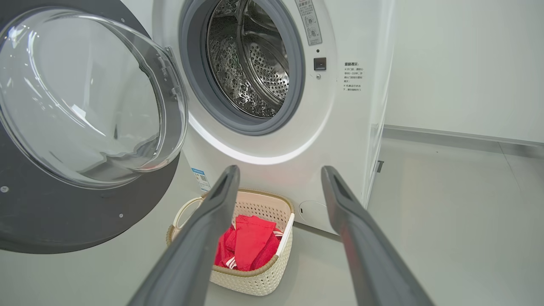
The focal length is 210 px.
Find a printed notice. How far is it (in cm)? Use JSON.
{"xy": [354, 71], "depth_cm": 31.6}
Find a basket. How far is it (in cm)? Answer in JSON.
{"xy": [267, 205], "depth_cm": 56.0}
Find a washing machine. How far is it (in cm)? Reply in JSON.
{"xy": [295, 77], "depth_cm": 38.2}
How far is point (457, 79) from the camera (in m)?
0.689
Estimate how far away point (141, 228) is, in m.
0.722
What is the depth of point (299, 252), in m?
0.555
